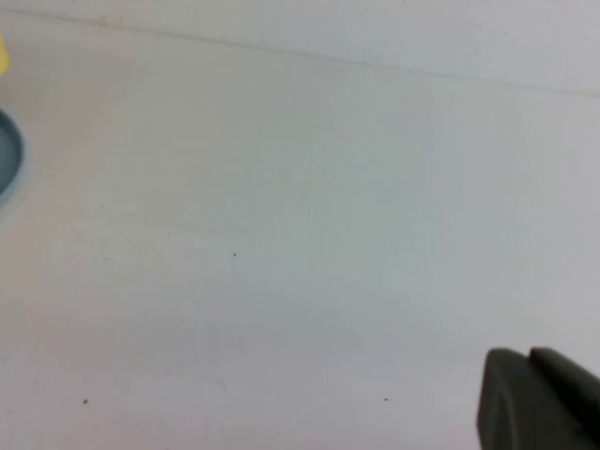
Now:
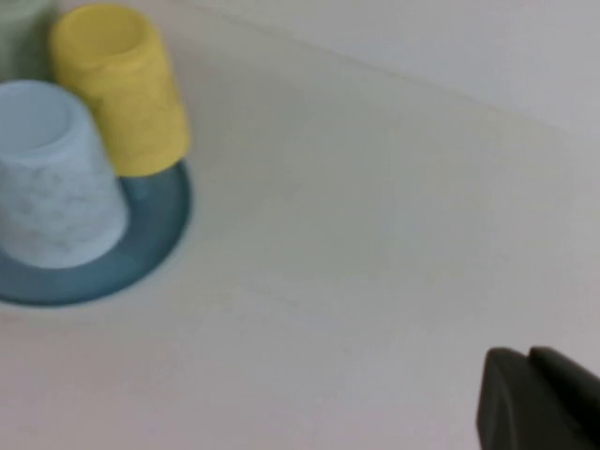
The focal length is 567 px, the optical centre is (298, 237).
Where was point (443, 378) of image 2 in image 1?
[357, 260]
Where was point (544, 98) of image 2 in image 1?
[375, 45]
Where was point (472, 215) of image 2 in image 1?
[340, 134]
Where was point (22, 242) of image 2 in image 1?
out of view
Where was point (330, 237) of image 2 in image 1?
[200, 166]
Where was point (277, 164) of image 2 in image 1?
[125, 117]
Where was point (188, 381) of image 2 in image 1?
[56, 312]
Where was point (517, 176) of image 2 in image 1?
[371, 104]
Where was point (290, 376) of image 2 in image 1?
[185, 286]
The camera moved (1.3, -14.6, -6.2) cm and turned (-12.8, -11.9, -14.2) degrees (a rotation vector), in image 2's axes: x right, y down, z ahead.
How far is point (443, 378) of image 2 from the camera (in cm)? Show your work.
In image 1: (357, 260)
Lens distortion: small
With the camera's turn undone = (357, 260) rotated by (12.8, 11.9, 14.2) degrees = (490, 161)
Disparity in y = 161 - 378 = -217 px
Pixels from centre = 161 - 237 = -76 px
Depth = (focal length · move down - pixels from centre · move ahead) / disparity = (567 · (-14.6) - (-76) · (-6.2)) / (-217) = (-8278.2 - 471.2) / (-217) = -8749.4 / (-217) = 40.3 cm
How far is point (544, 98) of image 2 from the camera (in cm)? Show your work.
In image 1: (375, 45)
Lens distortion: small
With the camera's turn undone = (375, 45) rotated by (12.8, 11.9, 14.2) degrees = (587, -82)
Disparity in y = -82 - 98 = -180 px
Pixels from centre = -82 - 237 = -319 px
Depth = (focal length · move down - pixels from centre · move ahead) / disparity = (567 · (-14.6) - (-319) · (-6.2)) / (-180) = (-8278.2 - 1977.8) / (-180) = -10256 / (-180) = 57.0 cm
